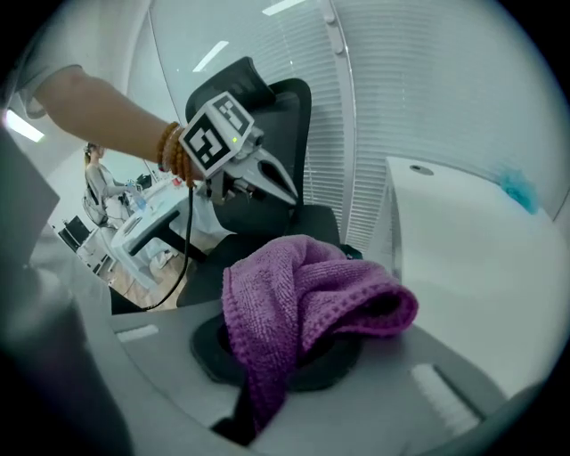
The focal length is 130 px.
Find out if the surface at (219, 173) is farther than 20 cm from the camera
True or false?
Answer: False
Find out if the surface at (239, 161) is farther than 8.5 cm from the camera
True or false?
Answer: True
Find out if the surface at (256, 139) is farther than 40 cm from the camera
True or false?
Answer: False
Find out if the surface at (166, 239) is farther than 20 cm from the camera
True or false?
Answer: True
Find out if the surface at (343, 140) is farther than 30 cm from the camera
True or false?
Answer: True
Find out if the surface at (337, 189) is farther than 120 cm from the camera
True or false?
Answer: False
